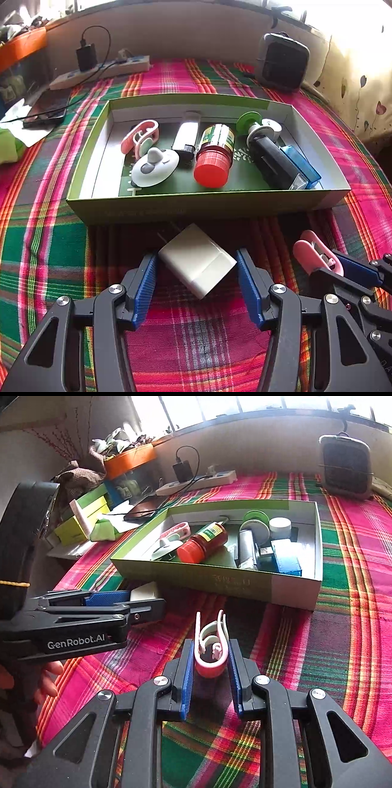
Prompt: Depth check: which is nearer the camera, the box at x=210, y=580 or the spot at x=89, y=497?
Response: The box at x=210, y=580.

Prompt: For the log: distance between the block at x=147, y=590 and the box at x=210, y=580?
Response: Roughly 2.6 inches in a straight line.

Prompt: depth from camera for the spot at x=236, y=441
Response: It's roughly 17.4 inches from the lens.

Prompt: Which of the spot at x=182, y=700 and the block at x=147, y=590 is the camera farther from?
Response: My answer is the block at x=147, y=590.

Prompt: distance the spot at x=209, y=570 and the spot at x=257, y=632
Response: Estimated: 2.5 inches.

Prompt: Is the spot at x=299, y=497 set back farther from the camera than the spot at x=209, y=570? Yes or no?
Response: Yes.

